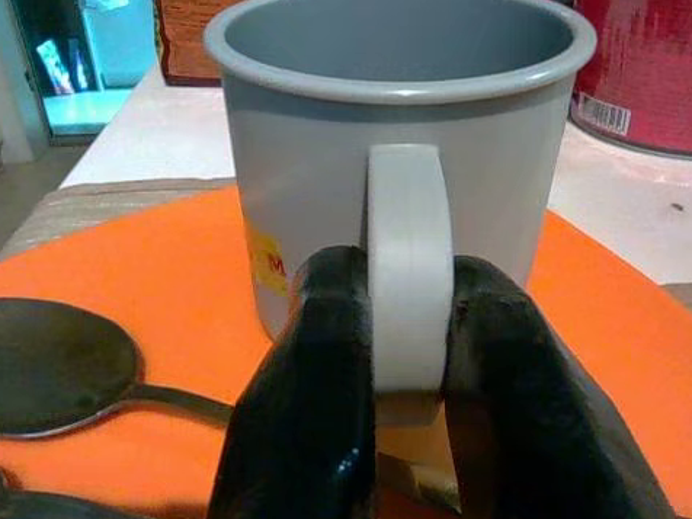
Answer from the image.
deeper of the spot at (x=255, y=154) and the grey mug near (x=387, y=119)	spot at (x=255, y=154)
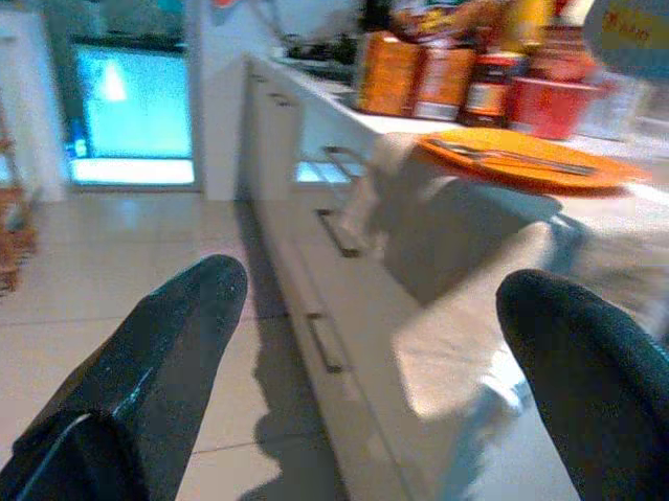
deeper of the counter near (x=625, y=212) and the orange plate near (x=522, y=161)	orange plate
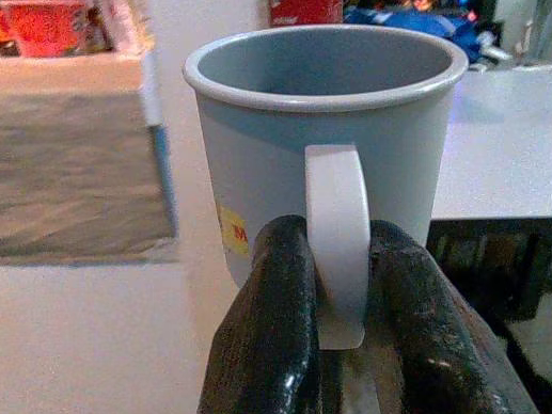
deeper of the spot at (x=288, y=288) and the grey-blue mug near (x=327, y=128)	grey-blue mug near (x=327, y=128)
